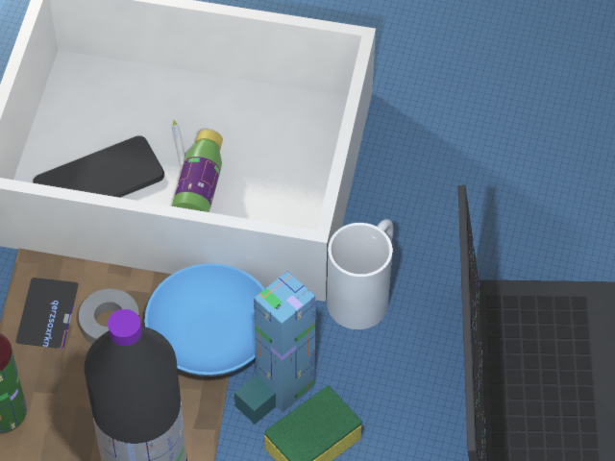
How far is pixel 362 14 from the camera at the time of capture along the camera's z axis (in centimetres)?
233.6

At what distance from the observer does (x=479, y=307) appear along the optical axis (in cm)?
205.9

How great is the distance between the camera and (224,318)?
6.847ft

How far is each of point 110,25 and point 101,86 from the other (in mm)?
78

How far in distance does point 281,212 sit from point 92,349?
0.44 meters

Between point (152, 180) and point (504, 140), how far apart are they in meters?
0.42

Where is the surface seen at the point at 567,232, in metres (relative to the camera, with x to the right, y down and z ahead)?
(0.297, 0.003, 2.160)

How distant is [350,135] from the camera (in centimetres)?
208.5

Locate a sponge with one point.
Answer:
(314, 429)

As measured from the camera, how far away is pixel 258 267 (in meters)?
2.08

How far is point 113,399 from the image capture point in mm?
1767

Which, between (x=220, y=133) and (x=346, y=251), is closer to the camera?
(x=346, y=251)

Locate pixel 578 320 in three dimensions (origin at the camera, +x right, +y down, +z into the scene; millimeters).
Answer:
(298, 99, 2081)

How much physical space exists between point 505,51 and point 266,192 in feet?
1.18

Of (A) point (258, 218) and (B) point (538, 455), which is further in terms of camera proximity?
(A) point (258, 218)

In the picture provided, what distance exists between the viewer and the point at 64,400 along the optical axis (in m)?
2.03

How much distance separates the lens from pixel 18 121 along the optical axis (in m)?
2.17

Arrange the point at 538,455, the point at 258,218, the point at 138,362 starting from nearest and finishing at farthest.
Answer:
1. the point at 138,362
2. the point at 538,455
3. the point at 258,218

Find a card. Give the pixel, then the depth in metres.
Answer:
(47, 313), 2.093 metres
